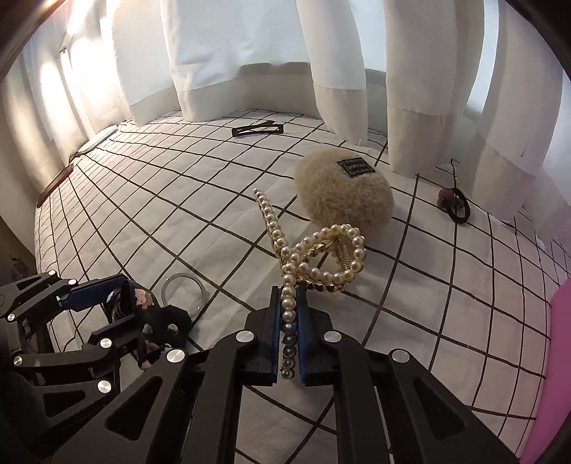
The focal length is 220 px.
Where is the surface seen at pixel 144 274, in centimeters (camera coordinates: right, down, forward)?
(-11.2, 2.5, 14.7)

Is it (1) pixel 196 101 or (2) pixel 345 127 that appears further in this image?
(1) pixel 196 101

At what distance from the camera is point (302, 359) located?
7.3cm

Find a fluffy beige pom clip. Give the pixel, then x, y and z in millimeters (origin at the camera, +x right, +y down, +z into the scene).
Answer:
(343, 193), at (33, -29, 124)

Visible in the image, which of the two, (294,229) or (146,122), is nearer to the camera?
(294,229)

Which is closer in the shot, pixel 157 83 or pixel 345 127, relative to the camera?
pixel 345 127

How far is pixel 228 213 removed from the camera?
177 millimetres

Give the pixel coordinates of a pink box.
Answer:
(557, 357)

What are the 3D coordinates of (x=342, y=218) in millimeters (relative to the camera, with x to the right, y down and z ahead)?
(32, -15, 126)

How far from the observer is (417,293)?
0.408 feet

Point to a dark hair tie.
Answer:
(453,203)

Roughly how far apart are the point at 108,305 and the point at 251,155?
203 mm

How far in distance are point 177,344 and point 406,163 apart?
9.60 inches

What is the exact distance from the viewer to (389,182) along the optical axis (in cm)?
19.0

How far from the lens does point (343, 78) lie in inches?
6.82

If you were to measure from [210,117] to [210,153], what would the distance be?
13.9cm

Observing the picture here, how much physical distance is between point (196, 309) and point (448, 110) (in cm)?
27.2

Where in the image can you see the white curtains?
(221, 54)

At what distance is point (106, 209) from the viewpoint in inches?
8.12

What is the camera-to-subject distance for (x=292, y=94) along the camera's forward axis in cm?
28.6

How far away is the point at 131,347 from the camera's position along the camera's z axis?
0.293 feet

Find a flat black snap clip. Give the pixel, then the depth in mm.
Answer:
(257, 130), 272 mm
